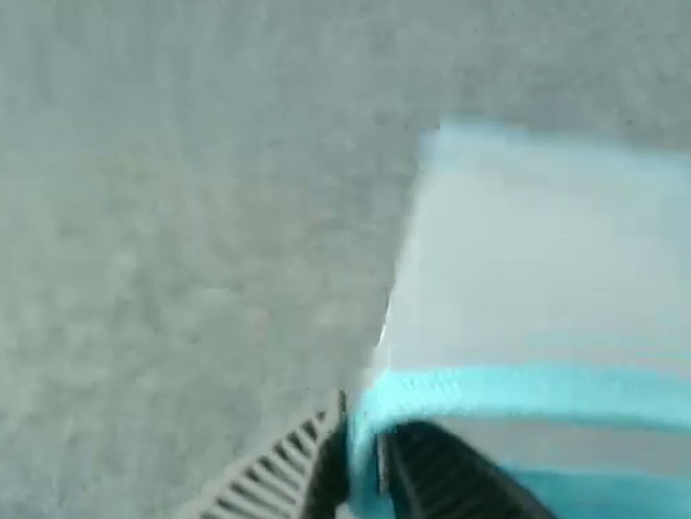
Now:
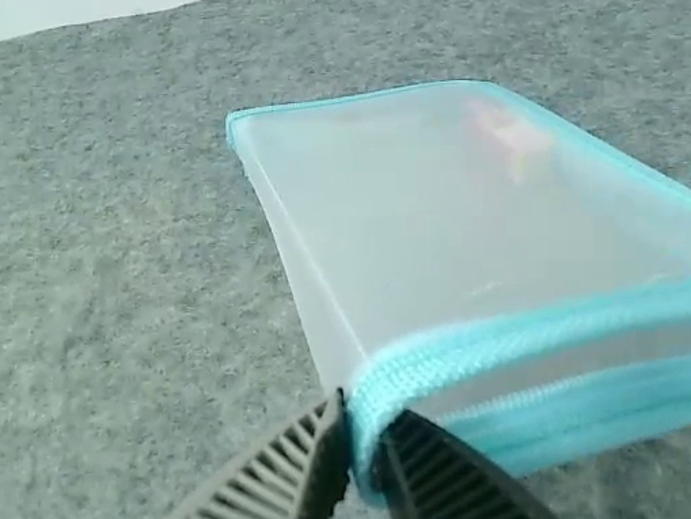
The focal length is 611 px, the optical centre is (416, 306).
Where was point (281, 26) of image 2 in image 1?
[360, 30]
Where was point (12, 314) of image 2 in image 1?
[68, 271]
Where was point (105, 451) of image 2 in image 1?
[146, 421]
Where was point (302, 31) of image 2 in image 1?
[379, 40]
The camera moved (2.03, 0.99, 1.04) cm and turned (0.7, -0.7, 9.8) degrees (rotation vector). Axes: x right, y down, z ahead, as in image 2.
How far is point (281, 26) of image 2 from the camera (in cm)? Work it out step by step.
In image 1: (360, 30)
Lens distortion: small
With the camera's turn undone = (360, 30) rotated by (-0.7, 0.7, -9.8) degrees = (323, 52)
Parallax in x = 323 − 281 = 42 px
Pixels from centre = 323 − 416 = -93 px
Depth = (focal length × move right − pixels from centre × move ahead) ÷ parallax = (611 × 2.03 − (-93) × 1.04) ÷ 42 = (1240.33 − (-96.72)) ÷ 42 = 1337.05 ÷ 42 = 31.8 cm
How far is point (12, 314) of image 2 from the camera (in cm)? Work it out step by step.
In image 1: (68, 271)
Lens distortion: small
With the camera's turn undone = (68, 271) rotated by (-0.7, 0.7, -9.8) degrees = (78, 337)
Parallax in x = 78 − 12 = 66 px
Pixels from centre = 78 − 416 = -338 px
Depth = (focal length × move right − pixels from centre × move ahead) ÷ parallax = (611 × 2.03 − (-338) × 1.04) ÷ 66 = (1240.33 − (-351.52)) ÷ 66 = 1591.85 ÷ 66 = 24.1 cm
